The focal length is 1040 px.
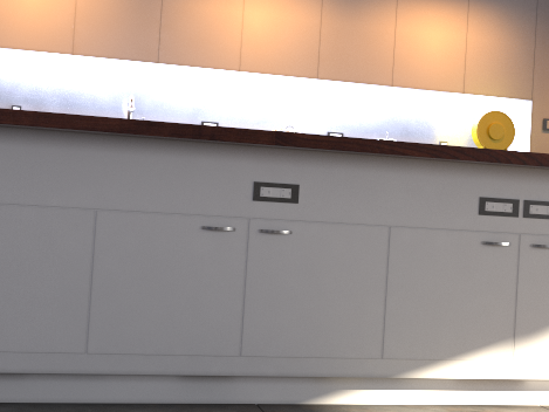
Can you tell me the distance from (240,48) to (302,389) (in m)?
3.07

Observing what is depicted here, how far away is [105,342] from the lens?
3573 mm

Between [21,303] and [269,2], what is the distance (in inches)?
132

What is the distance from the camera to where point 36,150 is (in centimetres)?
353

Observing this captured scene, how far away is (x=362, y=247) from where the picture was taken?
12.3 ft

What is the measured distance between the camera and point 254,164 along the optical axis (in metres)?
3.67

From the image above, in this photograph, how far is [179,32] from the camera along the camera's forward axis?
20.6ft

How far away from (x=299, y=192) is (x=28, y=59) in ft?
10.4

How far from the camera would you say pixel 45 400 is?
3.59 metres

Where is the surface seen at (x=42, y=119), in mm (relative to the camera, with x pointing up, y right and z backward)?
(276, -736, -3419)

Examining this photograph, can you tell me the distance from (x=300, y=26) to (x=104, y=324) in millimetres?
3298

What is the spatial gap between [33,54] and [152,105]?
753 mm

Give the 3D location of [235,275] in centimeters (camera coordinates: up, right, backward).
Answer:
(-24, -13, -365)

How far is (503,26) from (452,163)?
315 centimetres

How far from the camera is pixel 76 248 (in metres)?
3.55

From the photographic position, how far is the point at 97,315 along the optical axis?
357 centimetres

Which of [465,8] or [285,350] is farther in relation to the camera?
[465,8]

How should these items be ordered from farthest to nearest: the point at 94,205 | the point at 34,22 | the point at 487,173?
the point at 34,22, the point at 487,173, the point at 94,205

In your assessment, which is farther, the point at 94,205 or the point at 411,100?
the point at 411,100

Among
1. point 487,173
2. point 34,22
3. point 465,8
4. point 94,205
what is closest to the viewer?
point 94,205

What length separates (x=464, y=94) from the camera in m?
6.64

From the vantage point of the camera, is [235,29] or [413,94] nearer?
[235,29]

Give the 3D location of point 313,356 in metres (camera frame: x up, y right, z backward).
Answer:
(-0.54, 0.14, -3.70)
